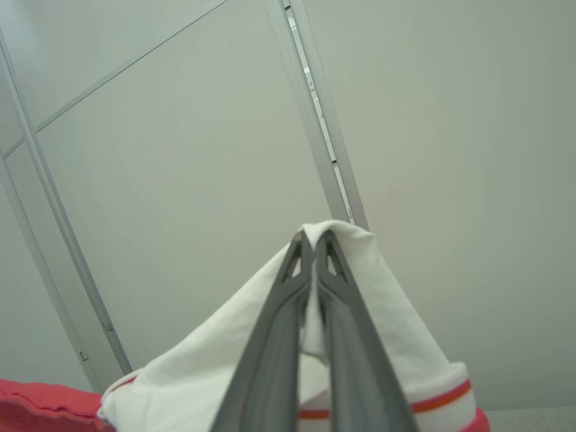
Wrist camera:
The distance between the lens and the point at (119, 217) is 788 mm.
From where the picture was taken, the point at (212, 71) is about 618 mm away.
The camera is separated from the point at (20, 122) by 828 mm.
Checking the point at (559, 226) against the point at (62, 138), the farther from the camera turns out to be the point at (62, 138).
